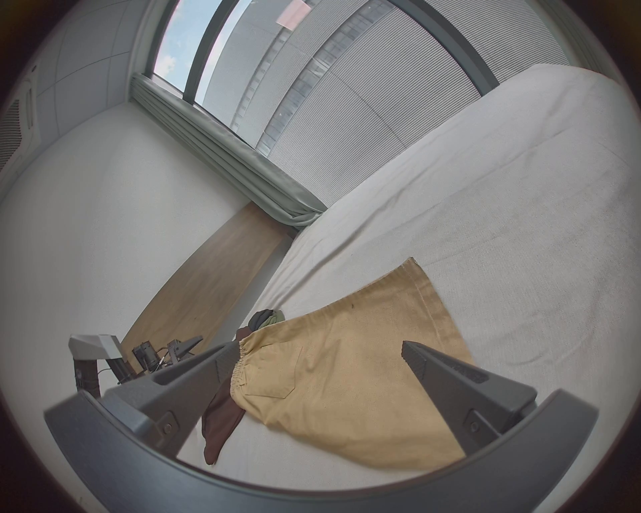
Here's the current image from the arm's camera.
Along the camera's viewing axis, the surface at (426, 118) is 68.7 cm out.
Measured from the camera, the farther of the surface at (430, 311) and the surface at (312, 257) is the surface at (312, 257).
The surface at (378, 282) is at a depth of 28.5 cm.
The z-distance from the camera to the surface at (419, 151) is 57.9 cm.
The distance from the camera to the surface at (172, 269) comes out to 81.9 cm.
